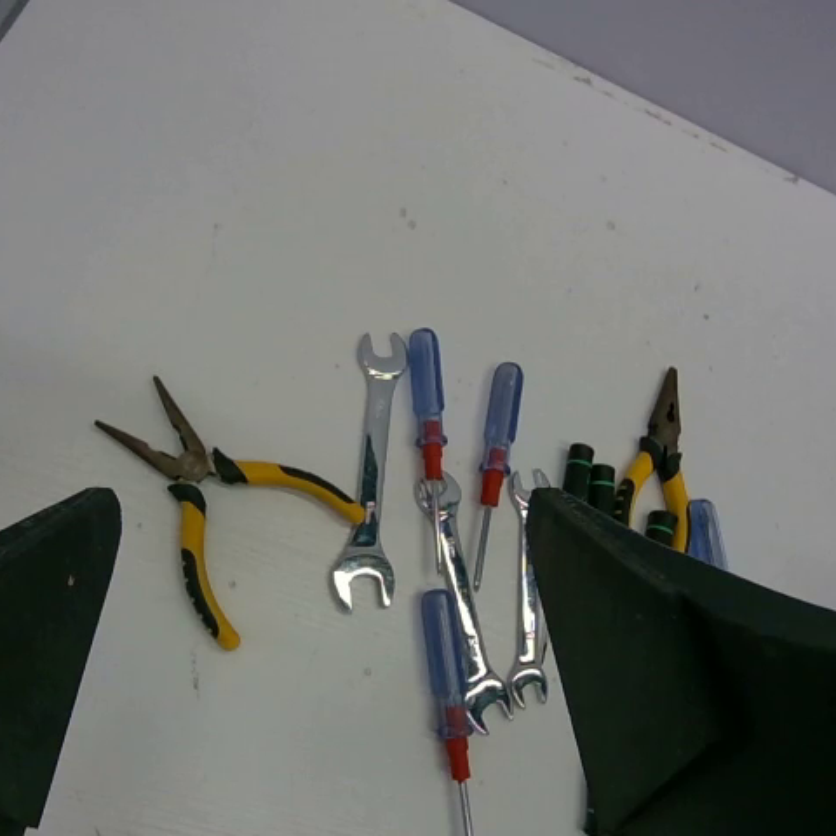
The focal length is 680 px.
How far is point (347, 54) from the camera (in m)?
0.52
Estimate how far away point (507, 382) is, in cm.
46.5
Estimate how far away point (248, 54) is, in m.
0.50
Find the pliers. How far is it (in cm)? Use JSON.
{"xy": [194, 465], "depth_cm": 38.5}
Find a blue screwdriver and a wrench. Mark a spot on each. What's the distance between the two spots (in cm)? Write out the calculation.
Blue screwdriver: at (507, 378), depth ≈ 46.5 cm
Wrench: at (364, 558), depth ≈ 40.4 cm
Difference in the image plane ≈ 14.9 cm
Depth difference = 46.5 - 40.4 = 6.1 cm
Distance = √(difference in the image plane² + depth difference²) = √(14.9² + 6.1²) = 16.1 cm
